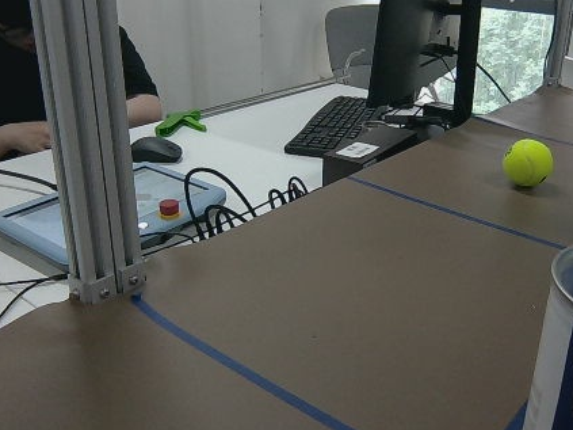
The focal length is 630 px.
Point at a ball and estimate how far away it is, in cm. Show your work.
Pixel: (526, 163)
Endpoints: (511, 145), (545, 179)
Apparent span = sqrt((545 - 511)^2 + (179 - 145)^2) = 48 px
Physical span: about 6.6 cm
Depth = focal length * physical span / apparent span = 630 * 6.6 / 48 = 86.6 cm
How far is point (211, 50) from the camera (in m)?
2.595
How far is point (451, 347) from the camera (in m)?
0.558
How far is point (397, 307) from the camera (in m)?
0.614
